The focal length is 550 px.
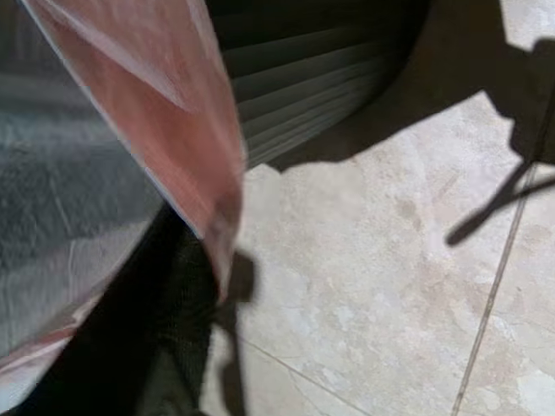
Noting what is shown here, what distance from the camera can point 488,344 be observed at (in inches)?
11.63

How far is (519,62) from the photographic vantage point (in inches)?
9.18

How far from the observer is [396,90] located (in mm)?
279

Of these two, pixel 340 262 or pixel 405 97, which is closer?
pixel 405 97

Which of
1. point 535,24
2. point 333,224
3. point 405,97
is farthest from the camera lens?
point 333,224

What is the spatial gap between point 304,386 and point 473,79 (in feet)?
0.86

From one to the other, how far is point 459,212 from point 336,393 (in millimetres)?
181

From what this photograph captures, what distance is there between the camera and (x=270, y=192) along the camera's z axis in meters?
0.37

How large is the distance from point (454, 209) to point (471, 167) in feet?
0.09

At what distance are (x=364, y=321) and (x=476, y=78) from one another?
17.4 cm

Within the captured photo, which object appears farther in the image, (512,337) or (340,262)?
(340,262)

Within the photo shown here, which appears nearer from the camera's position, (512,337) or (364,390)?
(512,337)

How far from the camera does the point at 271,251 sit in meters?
0.39

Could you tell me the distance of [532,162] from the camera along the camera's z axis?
24.5 centimetres

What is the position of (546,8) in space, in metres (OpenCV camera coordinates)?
(0.116, -0.086, 0.218)

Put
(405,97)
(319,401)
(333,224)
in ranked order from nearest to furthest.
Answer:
(405,97)
(333,224)
(319,401)

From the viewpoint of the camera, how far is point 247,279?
41.2cm

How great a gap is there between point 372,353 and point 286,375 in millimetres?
90

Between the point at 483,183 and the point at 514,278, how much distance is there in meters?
0.05

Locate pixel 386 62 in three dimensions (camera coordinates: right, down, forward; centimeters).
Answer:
(5.1, -6.8, 24.8)

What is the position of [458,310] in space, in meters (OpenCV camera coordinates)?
(0.104, 0.059, 0.301)

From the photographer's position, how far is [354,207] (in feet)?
1.07

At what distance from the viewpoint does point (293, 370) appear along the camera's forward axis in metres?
0.41
